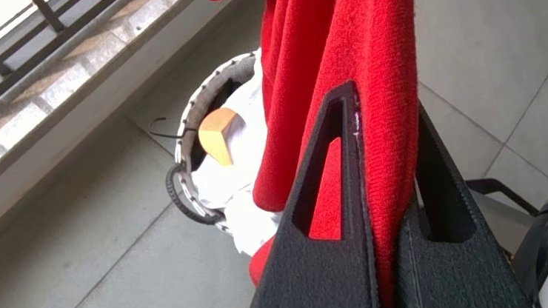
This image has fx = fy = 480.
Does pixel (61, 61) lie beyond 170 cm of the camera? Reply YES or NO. NO
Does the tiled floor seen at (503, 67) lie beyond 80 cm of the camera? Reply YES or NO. YES
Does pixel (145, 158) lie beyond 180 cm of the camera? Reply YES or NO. NO
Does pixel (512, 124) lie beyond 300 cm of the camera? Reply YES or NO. NO
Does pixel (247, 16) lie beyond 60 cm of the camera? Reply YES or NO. YES
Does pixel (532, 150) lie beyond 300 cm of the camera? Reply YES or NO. NO
